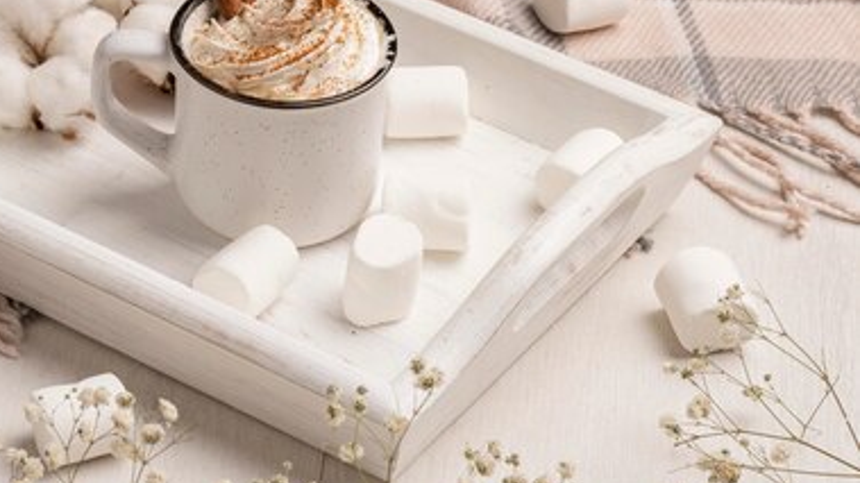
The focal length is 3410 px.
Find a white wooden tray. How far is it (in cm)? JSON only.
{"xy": [139, 225], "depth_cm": 121.8}
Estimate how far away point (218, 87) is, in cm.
116.5
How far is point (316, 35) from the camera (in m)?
1.160
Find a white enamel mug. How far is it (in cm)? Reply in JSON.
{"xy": [253, 137], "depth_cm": 117.2}
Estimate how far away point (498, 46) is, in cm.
126.1
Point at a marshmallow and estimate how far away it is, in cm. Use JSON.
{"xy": [382, 270], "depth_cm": 115.1}
